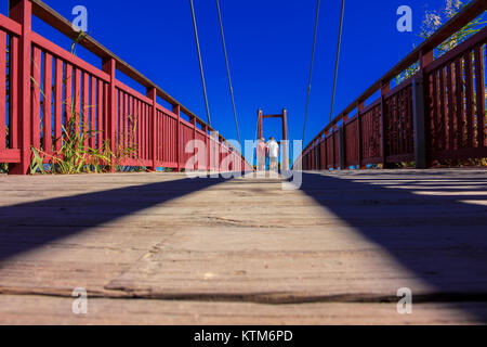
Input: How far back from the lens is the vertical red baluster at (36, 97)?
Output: 103.6 inches
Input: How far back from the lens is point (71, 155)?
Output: 116.4 inches
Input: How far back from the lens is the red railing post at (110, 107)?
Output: 138.8 inches
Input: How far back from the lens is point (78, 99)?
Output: 120.3 inches
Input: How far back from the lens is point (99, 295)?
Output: 35.2 inches
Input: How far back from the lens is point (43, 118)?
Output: 106.7 inches
